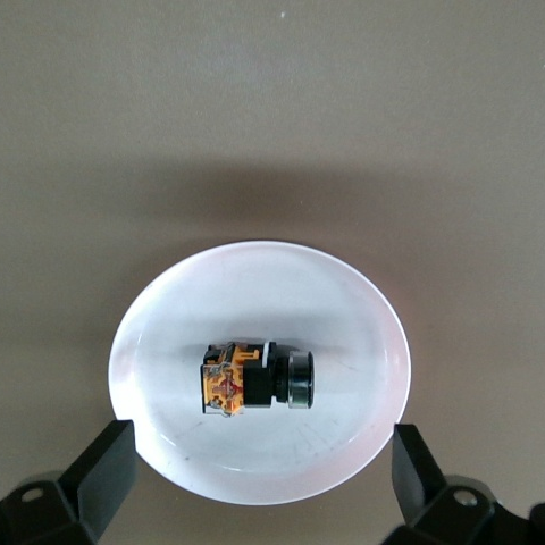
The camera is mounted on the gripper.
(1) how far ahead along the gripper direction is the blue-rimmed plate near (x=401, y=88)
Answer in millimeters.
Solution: Not found.
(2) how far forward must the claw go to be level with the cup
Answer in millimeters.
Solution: Not visible.
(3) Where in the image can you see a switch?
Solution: (x=253, y=377)
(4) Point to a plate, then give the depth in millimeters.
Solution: (x=362, y=330), 280 mm
